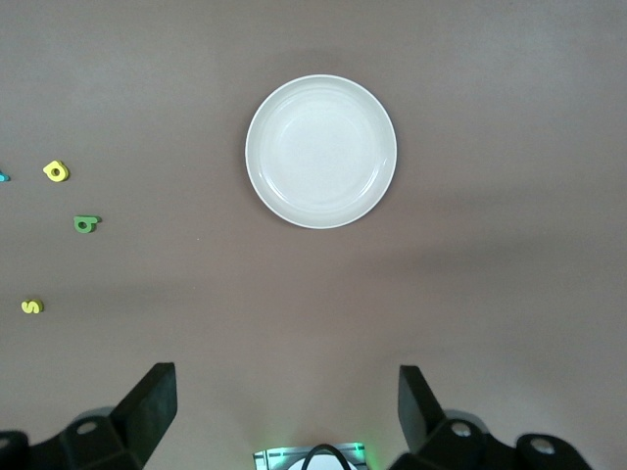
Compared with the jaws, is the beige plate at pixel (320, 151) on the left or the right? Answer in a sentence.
To reach the beige plate at pixel (320, 151), the hand has to go right.
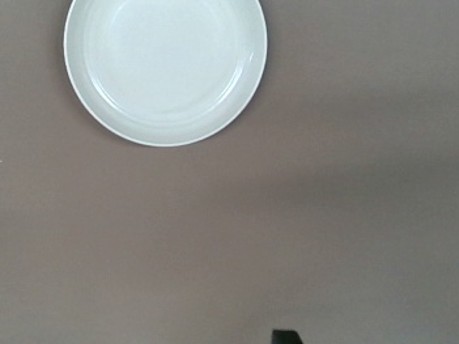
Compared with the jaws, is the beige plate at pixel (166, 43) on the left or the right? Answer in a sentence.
To reach the beige plate at pixel (166, 43), the hand has to go right.
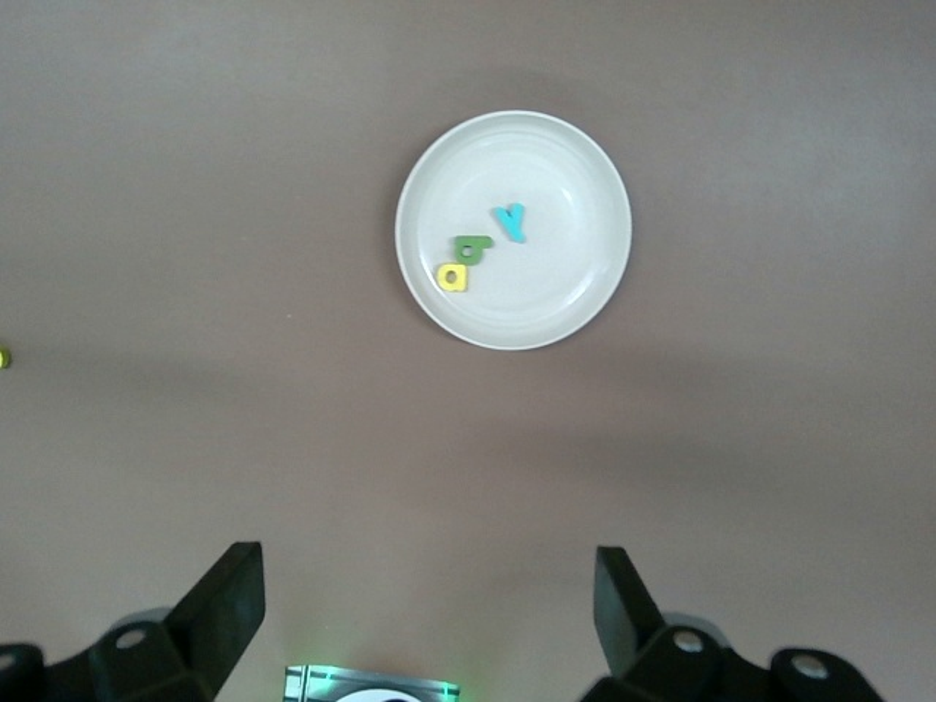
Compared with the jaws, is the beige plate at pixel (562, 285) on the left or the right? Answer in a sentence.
To reach the beige plate at pixel (562, 285), the hand has to go right.
